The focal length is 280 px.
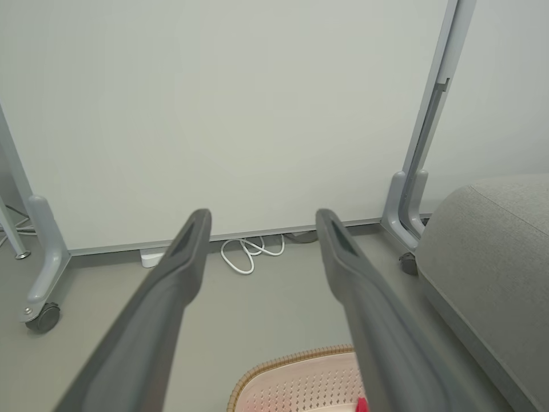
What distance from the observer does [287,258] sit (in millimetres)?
845

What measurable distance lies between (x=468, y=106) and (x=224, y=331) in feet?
2.84

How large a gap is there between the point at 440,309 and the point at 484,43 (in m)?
0.66

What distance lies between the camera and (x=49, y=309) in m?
0.60

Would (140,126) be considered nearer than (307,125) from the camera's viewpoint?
Yes

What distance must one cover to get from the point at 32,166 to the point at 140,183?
0.23m

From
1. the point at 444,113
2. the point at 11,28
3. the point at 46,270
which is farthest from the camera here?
the point at 444,113

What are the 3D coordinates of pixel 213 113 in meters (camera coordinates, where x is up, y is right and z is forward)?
(0.209, -0.137, 0.621)

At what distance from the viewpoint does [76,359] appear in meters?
0.56

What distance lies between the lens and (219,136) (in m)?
0.65

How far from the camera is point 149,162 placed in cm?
64.8

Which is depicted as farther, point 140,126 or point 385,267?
point 385,267

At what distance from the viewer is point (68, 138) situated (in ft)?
1.91

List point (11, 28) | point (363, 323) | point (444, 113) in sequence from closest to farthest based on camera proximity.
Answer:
point (363, 323), point (11, 28), point (444, 113)

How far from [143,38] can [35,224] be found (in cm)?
50.7

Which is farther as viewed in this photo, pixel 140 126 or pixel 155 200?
pixel 155 200

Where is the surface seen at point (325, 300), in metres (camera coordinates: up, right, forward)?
(-0.239, 0.130, 0.715)

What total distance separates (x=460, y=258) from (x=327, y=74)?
18.76 inches

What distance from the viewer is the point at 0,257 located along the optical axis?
2.621 feet

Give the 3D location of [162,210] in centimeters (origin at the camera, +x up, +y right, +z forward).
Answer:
(-1.2, -28.8, 72.0)

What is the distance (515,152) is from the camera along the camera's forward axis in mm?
877

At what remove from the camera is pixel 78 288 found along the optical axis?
2.343 ft

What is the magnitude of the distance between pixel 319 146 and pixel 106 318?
661mm
